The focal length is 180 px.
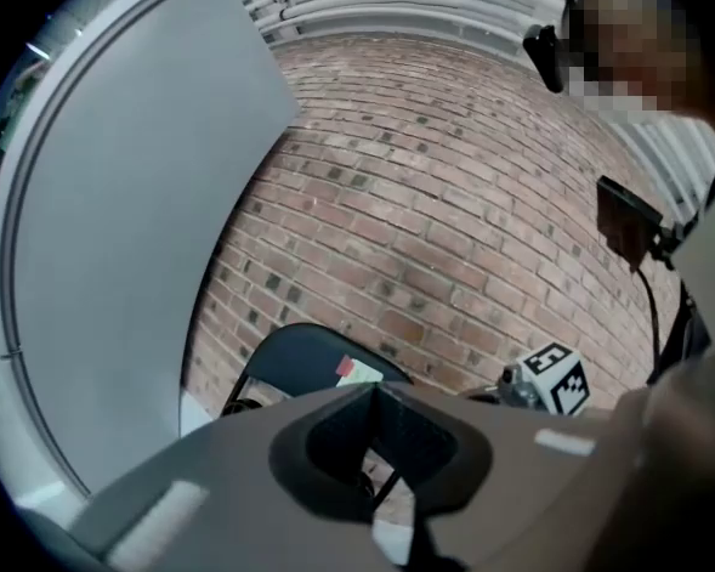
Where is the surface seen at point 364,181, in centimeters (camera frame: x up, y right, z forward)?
(27.9, 1.7, 45.3)

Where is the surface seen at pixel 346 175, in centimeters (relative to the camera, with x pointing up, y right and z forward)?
(30.6, -3.3, 46.6)

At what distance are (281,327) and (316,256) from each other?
209 millimetres

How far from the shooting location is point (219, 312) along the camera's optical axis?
0.52 meters

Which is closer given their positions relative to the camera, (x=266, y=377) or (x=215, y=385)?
(x=266, y=377)

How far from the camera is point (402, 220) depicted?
0.42 meters

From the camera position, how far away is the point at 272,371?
1.289ft

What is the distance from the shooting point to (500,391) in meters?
0.18

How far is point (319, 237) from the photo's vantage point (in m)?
0.46

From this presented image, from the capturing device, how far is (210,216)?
0.41m

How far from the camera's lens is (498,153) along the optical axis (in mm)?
383

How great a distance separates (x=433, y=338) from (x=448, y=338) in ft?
0.11

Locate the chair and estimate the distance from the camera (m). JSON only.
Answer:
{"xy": [298, 357], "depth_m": 0.393}

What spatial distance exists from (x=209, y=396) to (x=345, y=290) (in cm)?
64.8

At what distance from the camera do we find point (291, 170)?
506 mm

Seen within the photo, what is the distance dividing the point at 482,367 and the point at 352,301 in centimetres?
35.2

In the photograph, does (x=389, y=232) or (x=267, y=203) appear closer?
(x=389, y=232)

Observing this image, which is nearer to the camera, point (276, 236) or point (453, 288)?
point (453, 288)
